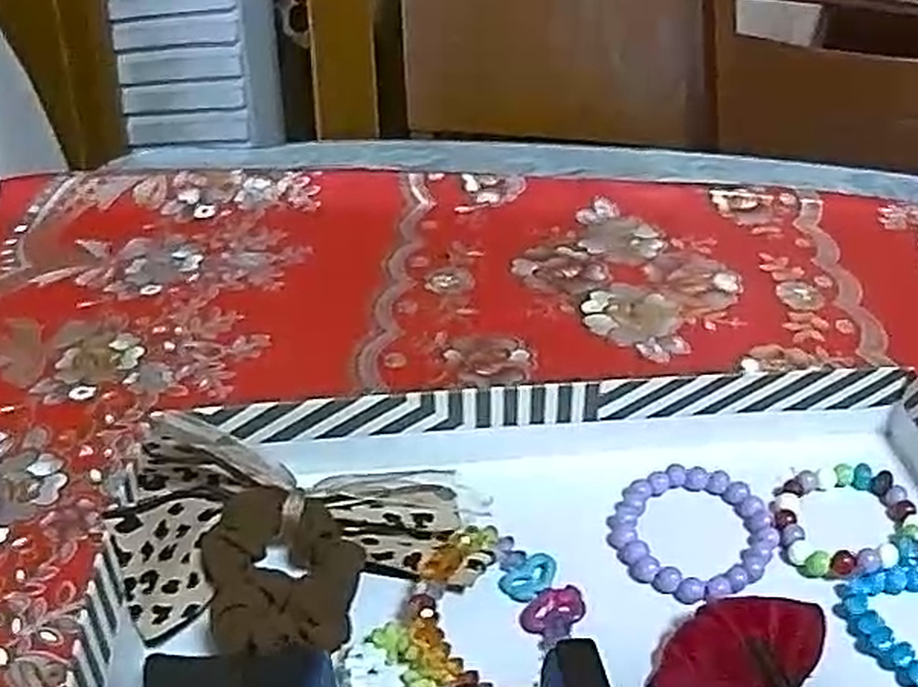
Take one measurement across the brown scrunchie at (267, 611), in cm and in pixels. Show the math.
True size ≈ 5.5 cm
Edge pixels: (202, 569), (363, 569)
Size in the image = 363 - 202 = 161 px
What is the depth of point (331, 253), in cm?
55.0
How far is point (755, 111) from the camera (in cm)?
94.3
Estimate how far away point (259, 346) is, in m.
0.470
